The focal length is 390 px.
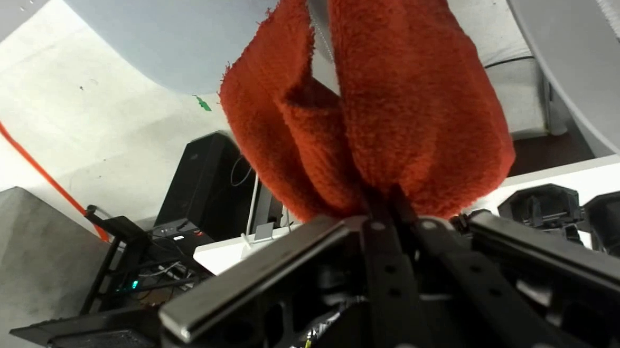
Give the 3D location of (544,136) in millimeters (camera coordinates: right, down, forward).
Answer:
(871, -139, 1424)

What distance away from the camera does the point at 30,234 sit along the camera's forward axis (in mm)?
2053

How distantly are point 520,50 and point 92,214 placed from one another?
2196 mm

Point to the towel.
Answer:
(417, 91)

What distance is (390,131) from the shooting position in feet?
0.51

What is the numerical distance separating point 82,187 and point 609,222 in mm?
2169

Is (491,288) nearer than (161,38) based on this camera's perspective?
Yes

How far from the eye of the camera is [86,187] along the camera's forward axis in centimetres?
202.4

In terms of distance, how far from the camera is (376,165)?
154 millimetres

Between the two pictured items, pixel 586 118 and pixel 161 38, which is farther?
pixel 161 38

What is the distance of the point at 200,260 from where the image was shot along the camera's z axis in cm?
114.5

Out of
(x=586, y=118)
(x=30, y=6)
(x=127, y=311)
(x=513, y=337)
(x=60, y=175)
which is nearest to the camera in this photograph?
(x=513, y=337)

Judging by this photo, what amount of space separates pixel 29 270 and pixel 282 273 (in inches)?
95.29

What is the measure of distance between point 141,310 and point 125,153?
2.435ft

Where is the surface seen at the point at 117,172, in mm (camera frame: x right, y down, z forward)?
(-938, -9, 1907)

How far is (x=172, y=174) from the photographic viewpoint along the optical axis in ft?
6.17

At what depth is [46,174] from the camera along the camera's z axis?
195.7 centimetres

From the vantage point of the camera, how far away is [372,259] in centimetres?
10.1
